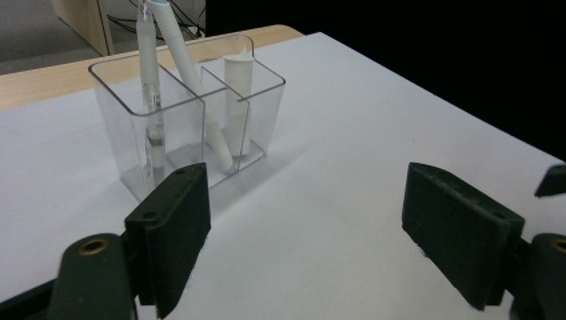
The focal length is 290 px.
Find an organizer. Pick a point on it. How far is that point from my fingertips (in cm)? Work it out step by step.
Where the fingertips would meet: at (307, 179), depth: about 11.4 cm
Organizer: at (163, 139), depth: about 17.6 cm
Forward = object depth - fingertip depth = 17.6 - 11.4 = 6.2 cm
Right of the fingertips: about -8.2 cm
Down from the fingertips: about -2.0 cm
Total distance = sqrt(forward^2 + right^2 + down^2) = sqrt(6.2^2 + (-8.2)^2 + (-2.0)^2) = 10.5 cm
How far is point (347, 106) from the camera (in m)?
0.40
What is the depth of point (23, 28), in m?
1.54
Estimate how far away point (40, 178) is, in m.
0.23
